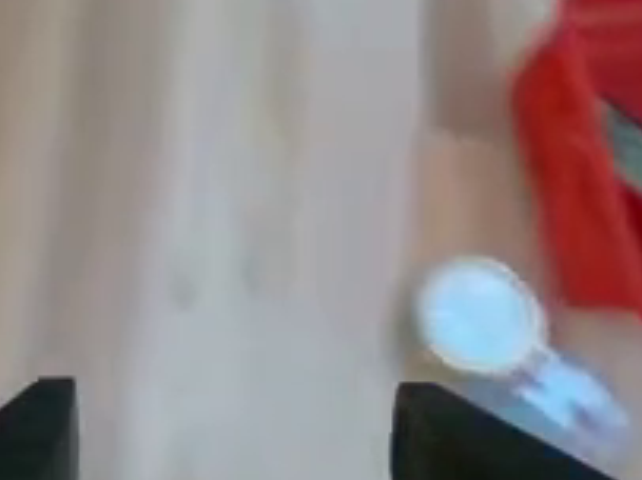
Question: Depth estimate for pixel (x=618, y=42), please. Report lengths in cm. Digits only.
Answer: 39.7

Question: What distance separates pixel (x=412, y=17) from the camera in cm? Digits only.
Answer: 39.0

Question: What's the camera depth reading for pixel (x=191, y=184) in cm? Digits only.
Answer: 34.4

